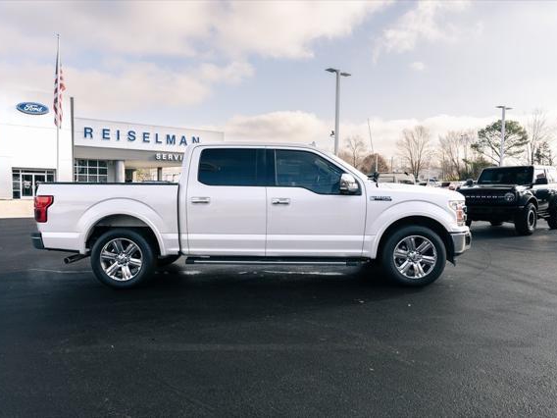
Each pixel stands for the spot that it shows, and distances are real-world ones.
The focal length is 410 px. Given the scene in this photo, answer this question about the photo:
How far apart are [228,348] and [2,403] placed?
5.71 feet

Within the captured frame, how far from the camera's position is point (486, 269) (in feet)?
23.6

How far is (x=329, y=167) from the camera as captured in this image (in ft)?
19.1

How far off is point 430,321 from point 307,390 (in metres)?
2.10

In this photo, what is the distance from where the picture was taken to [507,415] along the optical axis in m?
2.72

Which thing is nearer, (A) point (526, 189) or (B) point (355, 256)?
(B) point (355, 256)

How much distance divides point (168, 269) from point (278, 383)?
15.0 ft

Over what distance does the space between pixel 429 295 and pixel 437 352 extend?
1924 mm

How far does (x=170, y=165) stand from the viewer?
44.0 meters

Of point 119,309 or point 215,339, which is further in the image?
point 119,309

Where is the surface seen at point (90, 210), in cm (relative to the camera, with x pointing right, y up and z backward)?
(-263, -2, -569)

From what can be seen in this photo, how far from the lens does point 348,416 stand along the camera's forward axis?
106 inches

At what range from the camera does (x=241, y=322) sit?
447 cm

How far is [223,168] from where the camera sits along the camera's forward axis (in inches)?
229

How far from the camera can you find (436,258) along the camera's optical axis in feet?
19.2

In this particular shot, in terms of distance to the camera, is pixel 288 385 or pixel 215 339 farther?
pixel 215 339

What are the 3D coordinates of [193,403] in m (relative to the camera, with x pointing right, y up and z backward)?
(-0.59, -1.35, -2.84)

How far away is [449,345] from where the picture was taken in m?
3.86

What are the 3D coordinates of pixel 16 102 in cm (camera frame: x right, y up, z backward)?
(-2062, 836, -3189)

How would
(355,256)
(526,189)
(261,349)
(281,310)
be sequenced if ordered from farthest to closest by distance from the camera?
(526,189)
(355,256)
(281,310)
(261,349)

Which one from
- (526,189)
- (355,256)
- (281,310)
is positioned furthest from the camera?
(526,189)

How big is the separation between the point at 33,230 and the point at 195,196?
11581 mm

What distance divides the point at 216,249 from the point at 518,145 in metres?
63.8
